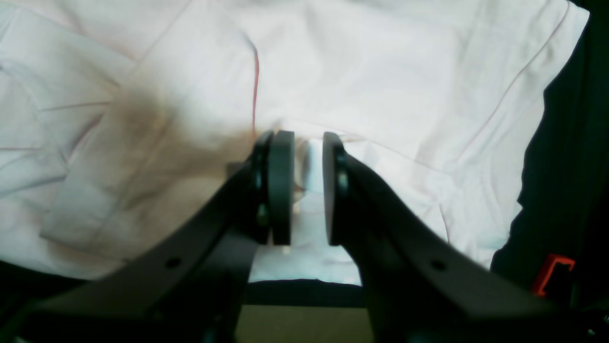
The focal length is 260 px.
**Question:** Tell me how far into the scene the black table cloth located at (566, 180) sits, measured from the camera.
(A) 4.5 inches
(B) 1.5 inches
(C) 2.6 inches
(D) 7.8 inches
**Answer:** D

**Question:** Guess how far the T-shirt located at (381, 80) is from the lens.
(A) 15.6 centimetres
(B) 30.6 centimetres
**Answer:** A

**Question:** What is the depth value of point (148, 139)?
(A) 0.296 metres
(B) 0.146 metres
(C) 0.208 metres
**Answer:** B

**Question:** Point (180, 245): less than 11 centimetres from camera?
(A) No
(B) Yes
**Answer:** B

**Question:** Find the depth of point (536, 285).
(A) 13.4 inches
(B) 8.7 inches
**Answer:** B

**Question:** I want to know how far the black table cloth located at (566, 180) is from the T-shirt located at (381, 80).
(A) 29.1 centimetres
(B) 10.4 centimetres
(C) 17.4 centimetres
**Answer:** C

